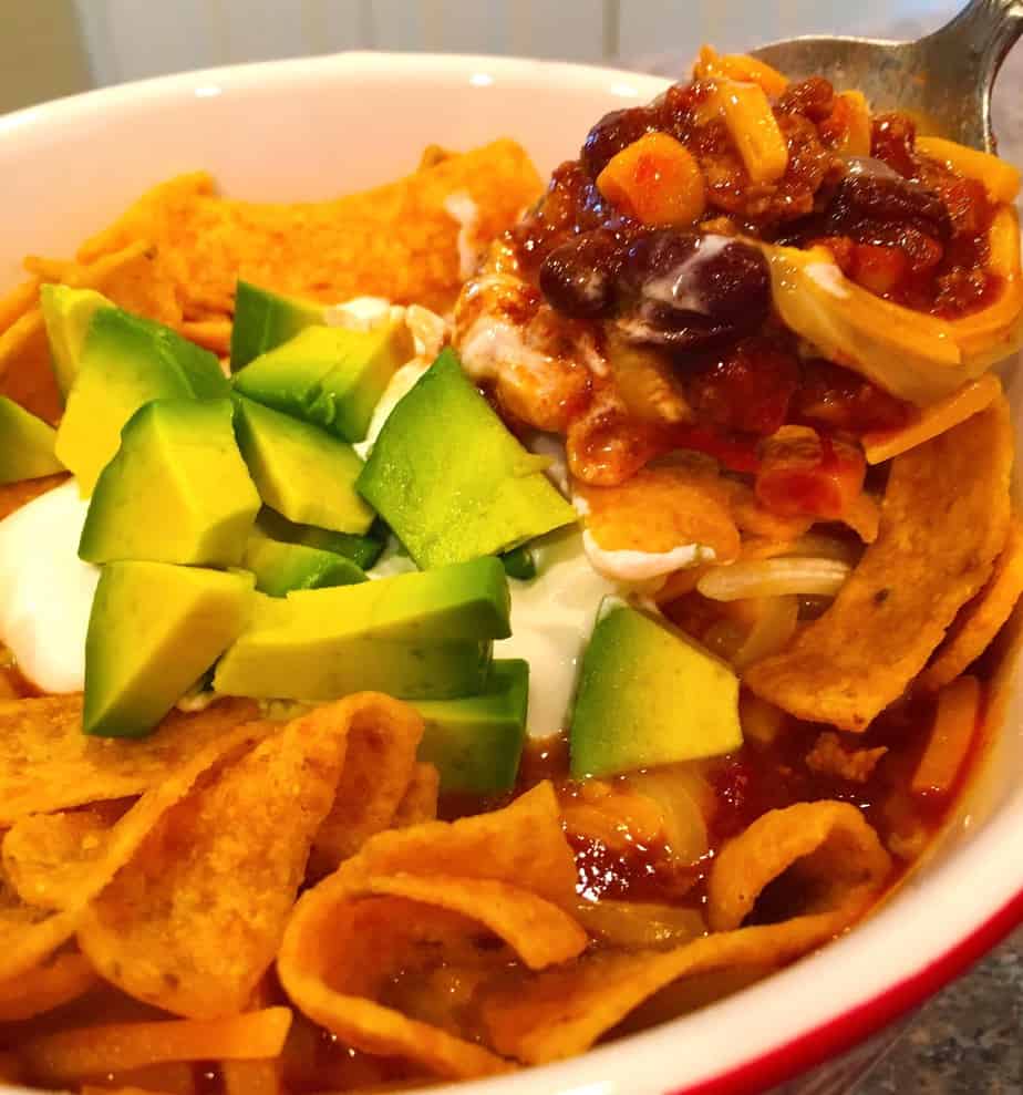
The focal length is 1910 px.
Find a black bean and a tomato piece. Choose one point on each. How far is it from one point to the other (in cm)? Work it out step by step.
Black bean: pixel (885, 207), depth ≈ 17.5 cm
Tomato piece: pixel (845, 401), depth ≈ 17.5 cm
Difference across the image ≈ 1.8 cm
Depth difference = 17.5 − 17.5 = 0.0 cm
Straight-line distance = √(difference across the image² + depth difference²) = √(1.8² + 0.0²) = 1.8 cm
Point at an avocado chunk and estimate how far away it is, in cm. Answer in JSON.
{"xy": [373, 639], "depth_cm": 16.1}
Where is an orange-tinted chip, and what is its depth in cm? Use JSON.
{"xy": [903, 579], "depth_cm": 17.4}
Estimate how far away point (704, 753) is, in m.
0.167
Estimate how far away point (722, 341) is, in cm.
17.0
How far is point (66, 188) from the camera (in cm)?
22.2
